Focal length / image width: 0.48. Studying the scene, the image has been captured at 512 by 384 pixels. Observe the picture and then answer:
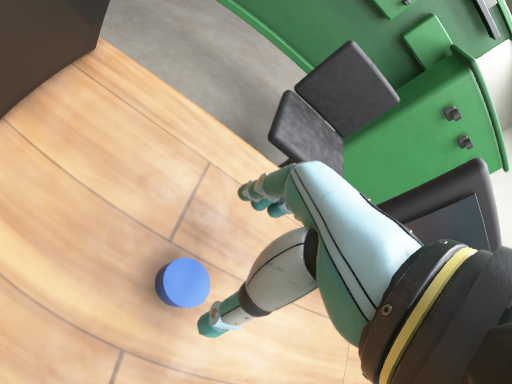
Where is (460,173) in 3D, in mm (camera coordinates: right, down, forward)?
(250, -23, 227)

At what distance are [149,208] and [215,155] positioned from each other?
4.78 inches

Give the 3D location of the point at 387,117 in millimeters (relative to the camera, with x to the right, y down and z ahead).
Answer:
(949, -538, 1545)

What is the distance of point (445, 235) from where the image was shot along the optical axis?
0.958 feet

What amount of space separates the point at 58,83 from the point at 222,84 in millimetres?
1748

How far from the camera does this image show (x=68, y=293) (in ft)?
0.511

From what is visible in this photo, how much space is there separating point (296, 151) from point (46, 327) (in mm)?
1044

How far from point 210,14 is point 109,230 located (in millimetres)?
2884

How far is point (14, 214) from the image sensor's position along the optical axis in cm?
14.4

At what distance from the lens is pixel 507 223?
258.9 cm

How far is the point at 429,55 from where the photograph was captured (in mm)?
1355

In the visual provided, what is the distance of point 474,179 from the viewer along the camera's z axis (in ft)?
0.706

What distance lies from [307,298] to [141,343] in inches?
9.05

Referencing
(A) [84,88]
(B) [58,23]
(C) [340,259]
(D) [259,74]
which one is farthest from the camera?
(D) [259,74]

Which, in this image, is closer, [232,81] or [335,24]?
[335,24]

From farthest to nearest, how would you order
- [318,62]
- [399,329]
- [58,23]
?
[318,62] > [58,23] > [399,329]

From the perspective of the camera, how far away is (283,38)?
1734 millimetres

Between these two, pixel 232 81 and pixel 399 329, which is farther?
pixel 232 81

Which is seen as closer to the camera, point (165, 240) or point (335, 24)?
point (165, 240)

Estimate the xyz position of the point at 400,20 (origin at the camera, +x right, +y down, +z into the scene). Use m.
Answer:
(1.105, -1.312, 1.327)

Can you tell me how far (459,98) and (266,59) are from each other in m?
2.009

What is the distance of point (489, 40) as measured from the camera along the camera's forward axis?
107.8cm

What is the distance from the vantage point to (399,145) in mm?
1639
